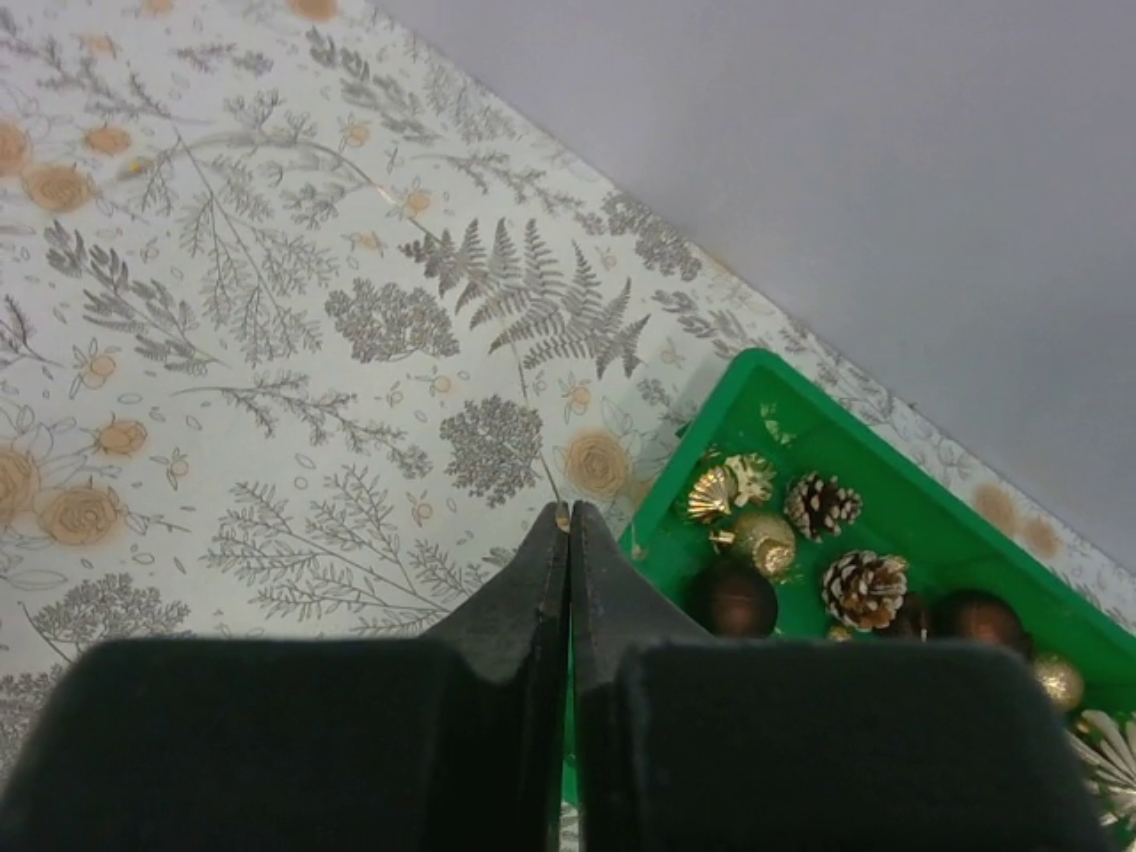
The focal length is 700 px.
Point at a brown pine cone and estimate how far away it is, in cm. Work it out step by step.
Pixel: (861, 584)
Edges: (822, 591), (906, 591)
Size in the image = 906 - 822 = 84 px
Physical size ~ 4.4 cm
Distance from the camera = focal length * physical size / size in the image = 700 * 4.4 / 84 = 36.7 cm
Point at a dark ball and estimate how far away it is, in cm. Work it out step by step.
Pixel: (732, 599)
Edges: (687, 599), (776, 599)
Size in the image = 776 - 687 = 89 px
Physical size ~ 4.5 cm
Distance from the camera = focal length * physical size / size in the image = 700 * 4.5 / 89 = 35.4 cm
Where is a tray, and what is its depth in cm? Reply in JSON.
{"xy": [767, 409], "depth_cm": 40.1}
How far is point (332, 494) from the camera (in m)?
0.347
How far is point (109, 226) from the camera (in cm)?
35.9
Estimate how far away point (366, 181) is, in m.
0.416
